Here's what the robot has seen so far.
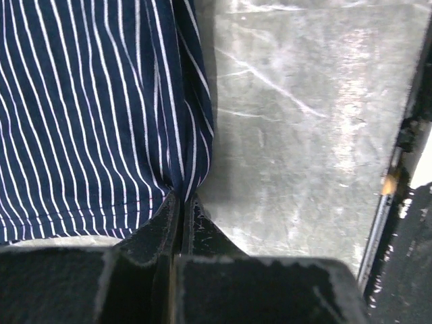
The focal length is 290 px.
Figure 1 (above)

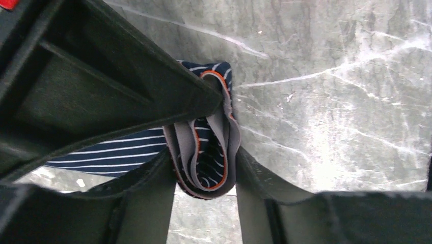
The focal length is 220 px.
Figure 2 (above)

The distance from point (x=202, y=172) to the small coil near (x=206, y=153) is 0.014 m.
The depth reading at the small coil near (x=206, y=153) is 0.144 m.
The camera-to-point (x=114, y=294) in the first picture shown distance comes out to 0.035 m.
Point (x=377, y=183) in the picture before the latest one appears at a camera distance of 0.136 m.
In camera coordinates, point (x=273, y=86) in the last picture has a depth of 0.144 m.
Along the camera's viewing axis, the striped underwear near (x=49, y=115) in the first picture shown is 0.138 m out.
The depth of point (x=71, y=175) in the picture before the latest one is 0.152 m.
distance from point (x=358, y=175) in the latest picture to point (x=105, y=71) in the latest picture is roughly 0.167 m
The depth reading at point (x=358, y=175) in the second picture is 0.150 m.
